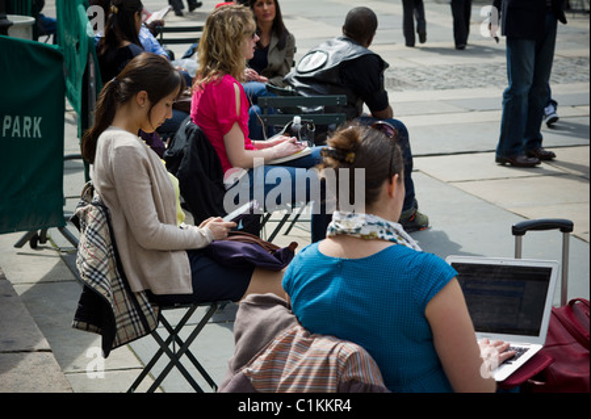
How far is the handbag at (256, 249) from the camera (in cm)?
732.3
